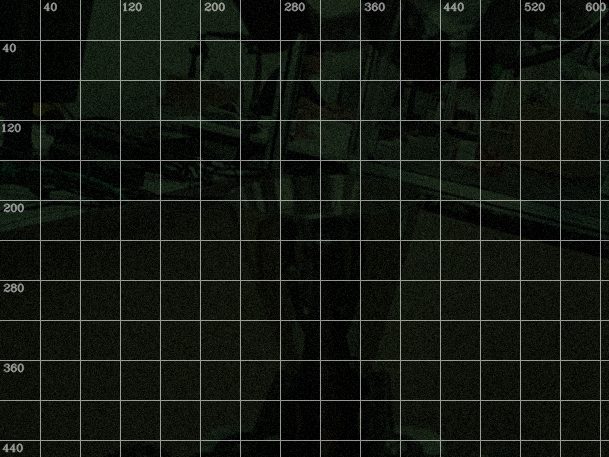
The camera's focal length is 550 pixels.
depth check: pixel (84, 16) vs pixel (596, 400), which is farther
pixel (84, 16)

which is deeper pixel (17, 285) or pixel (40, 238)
pixel (40, 238)

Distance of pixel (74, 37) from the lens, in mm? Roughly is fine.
1130

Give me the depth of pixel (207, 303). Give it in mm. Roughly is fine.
605

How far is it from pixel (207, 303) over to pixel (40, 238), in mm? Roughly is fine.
247

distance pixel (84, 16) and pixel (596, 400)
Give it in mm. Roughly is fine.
1137

